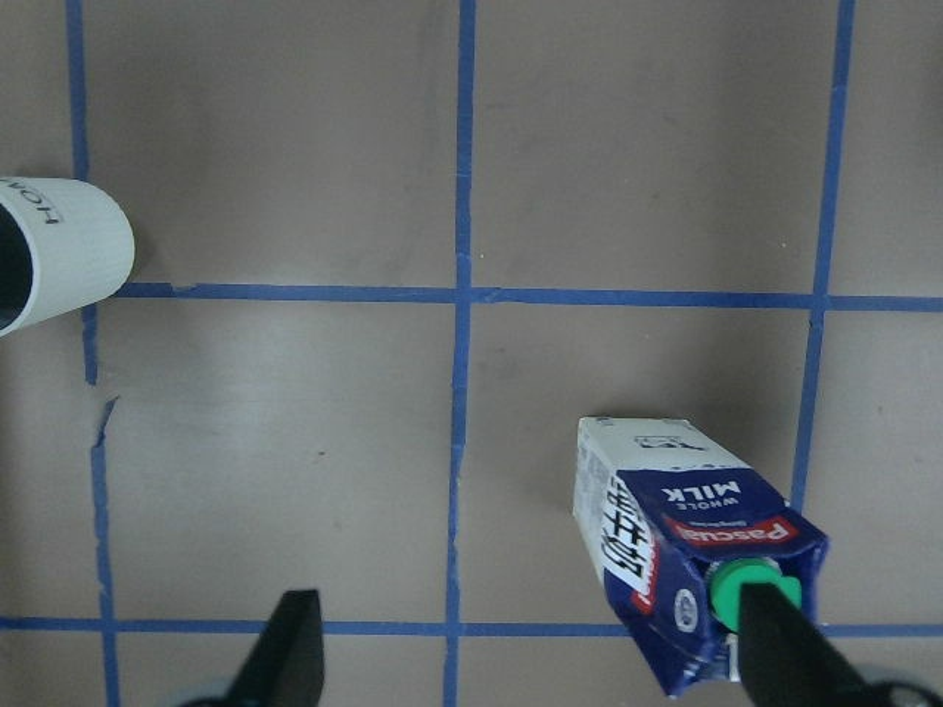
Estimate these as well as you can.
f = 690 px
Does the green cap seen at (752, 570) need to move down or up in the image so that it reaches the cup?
up

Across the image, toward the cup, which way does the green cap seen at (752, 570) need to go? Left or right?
left

